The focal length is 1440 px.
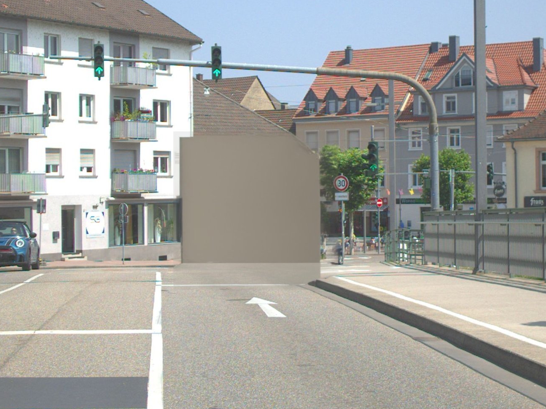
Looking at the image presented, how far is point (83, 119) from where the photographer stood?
73147mm

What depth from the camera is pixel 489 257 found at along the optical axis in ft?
97.2

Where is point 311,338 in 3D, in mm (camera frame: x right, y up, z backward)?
(438, -1510, -16368)

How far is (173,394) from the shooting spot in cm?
1152

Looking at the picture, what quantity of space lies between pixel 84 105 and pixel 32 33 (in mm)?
4956

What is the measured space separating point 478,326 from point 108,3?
64034mm

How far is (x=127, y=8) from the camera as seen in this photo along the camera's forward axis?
7910cm

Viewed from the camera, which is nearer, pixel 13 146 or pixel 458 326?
pixel 458 326

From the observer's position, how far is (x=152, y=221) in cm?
7861

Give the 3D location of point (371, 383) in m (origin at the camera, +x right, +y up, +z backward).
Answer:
(0.84, -1.52, -12.31)

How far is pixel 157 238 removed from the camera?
7862cm

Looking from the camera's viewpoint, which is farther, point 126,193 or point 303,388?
point 126,193

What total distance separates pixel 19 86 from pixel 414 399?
59662 millimetres

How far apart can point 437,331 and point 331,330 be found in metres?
1.29

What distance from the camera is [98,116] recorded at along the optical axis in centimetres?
7442

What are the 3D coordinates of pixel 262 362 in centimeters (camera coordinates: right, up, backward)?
(-10, -151, -1392)

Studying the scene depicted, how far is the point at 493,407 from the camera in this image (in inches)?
434

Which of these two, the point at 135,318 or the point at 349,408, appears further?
the point at 135,318

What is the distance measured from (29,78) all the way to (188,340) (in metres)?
54.9

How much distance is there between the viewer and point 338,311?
21.3m

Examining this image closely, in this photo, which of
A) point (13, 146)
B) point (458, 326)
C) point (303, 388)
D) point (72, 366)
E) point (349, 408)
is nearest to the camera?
point (349, 408)

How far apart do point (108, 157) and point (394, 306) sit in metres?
55.1

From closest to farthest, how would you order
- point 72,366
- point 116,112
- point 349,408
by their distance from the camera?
point 349,408, point 72,366, point 116,112
